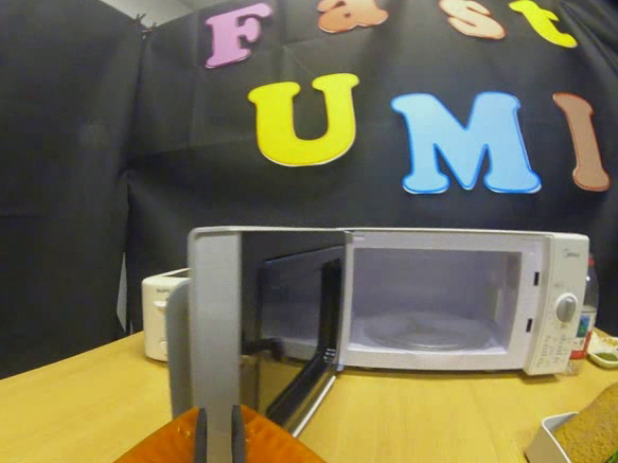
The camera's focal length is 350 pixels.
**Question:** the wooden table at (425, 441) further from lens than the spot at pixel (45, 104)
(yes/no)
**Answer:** No

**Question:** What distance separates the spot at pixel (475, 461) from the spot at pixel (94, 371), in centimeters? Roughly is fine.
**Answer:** Looks like 59 centimeters.

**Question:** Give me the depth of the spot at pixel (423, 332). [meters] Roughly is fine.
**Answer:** I'd say 0.58 meters.

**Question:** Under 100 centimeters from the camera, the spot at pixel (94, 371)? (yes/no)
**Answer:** Yes

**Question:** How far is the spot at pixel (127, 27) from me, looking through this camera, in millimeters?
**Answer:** It's 1002 millimeters away.

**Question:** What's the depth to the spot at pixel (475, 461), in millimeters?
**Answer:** The camera is 254 millimeters from the spot at pixel (475, 461).

